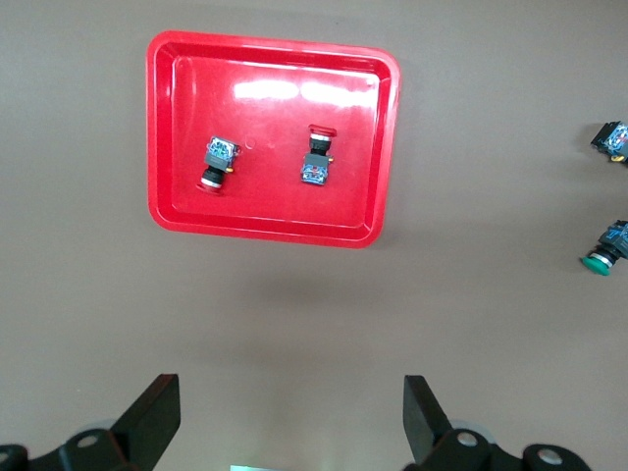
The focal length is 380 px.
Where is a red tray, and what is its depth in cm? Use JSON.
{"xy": [253, 92], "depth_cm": 52.4}
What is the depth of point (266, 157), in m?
0.545
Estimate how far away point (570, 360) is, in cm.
60.2
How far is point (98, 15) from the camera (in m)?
0.508
